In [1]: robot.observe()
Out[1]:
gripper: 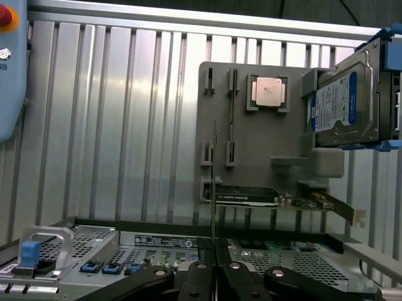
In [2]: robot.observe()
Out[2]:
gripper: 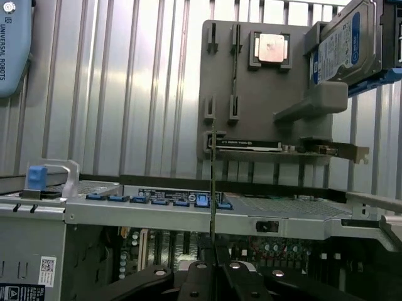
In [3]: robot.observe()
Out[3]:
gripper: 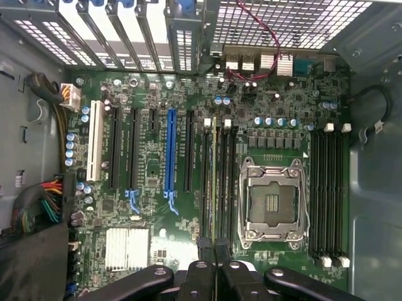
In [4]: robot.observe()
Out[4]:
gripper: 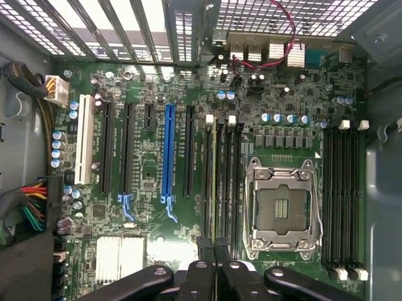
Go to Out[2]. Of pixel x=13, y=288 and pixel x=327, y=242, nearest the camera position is pixel x=13, y=288.
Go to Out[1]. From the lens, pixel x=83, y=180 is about 37.4 cm away.
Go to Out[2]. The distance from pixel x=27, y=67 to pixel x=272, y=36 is 37.4 cm.
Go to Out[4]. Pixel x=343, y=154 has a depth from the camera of 25.7 cm.
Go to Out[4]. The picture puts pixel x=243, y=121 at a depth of 23.9 cm.
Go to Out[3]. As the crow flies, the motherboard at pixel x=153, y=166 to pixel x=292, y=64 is 19.5 cm.
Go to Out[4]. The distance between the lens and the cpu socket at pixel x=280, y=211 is 25.2 cm.
